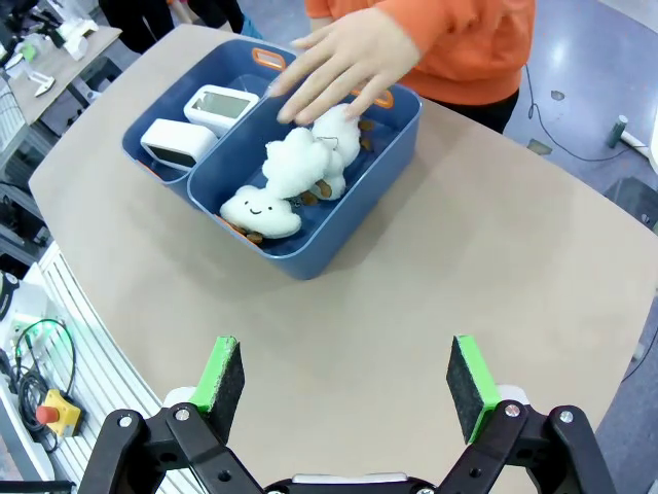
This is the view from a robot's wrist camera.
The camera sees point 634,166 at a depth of 1297 mm.
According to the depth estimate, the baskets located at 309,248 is 394 mm from the camera.
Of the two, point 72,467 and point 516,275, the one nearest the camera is point 516,275.
